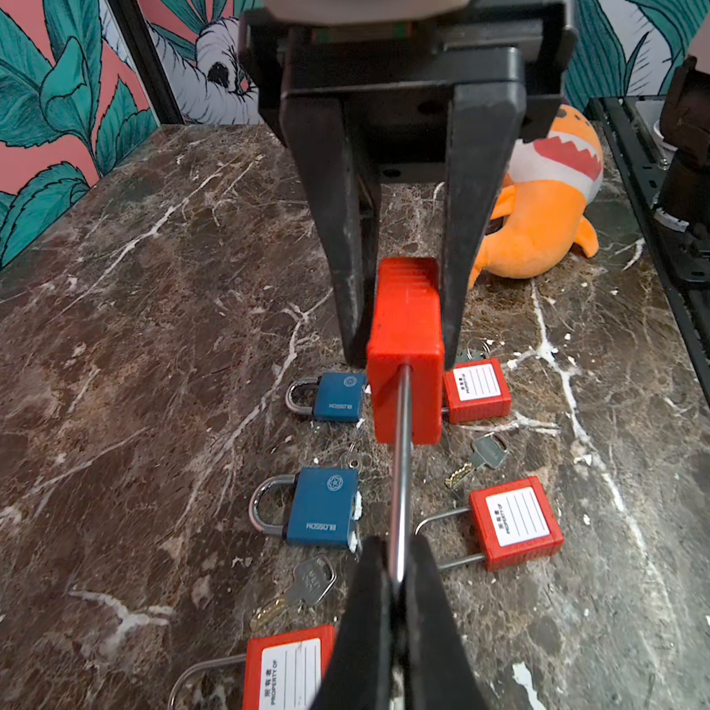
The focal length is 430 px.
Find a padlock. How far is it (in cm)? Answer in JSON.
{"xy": [327, 507], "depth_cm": 27.5}
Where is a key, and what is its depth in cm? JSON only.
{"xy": [314, 572], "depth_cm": 26.3}
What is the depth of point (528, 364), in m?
0.356
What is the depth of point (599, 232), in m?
0.463
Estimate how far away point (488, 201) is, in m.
0.123
